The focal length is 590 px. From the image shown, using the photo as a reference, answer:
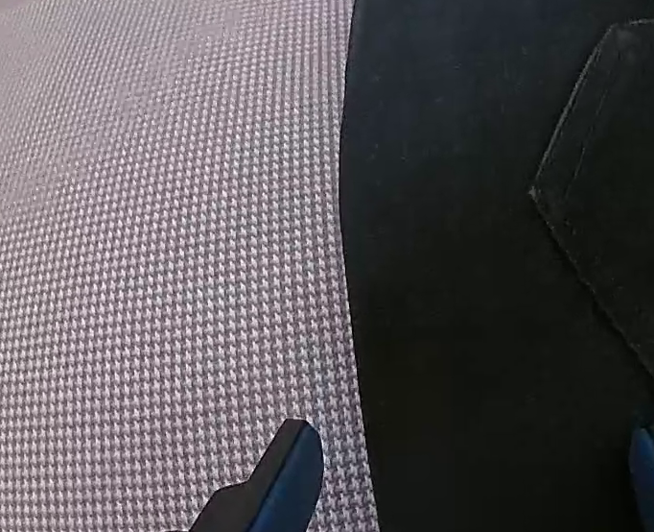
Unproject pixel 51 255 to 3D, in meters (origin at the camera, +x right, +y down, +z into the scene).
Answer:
(-0.087, -0.003, 0.170)

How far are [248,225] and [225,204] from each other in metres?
0.011

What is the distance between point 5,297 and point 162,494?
3.23 inches

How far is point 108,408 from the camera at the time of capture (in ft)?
0.475

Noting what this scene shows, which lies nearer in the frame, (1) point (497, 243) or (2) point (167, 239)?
(1) point (497, 243)

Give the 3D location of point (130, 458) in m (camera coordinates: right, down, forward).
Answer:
(-0.051, 0.047, 0.138)

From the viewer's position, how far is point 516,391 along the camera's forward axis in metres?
0.118

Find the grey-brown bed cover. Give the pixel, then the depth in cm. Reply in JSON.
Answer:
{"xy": [38, 201], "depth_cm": 18.1}

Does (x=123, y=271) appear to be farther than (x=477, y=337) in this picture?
Yes

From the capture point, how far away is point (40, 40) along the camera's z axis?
0.223 meters

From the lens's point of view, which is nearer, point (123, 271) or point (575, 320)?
point (575, 320)

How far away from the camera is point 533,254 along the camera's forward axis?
0.130 m

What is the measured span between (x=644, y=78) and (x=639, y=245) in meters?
0.055

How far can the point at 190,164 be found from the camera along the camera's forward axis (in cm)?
17.8

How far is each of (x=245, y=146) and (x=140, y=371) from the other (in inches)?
2.87

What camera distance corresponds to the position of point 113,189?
6.99 inches

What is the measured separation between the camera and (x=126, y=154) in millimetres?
183

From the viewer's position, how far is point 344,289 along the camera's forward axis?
152 millimetres
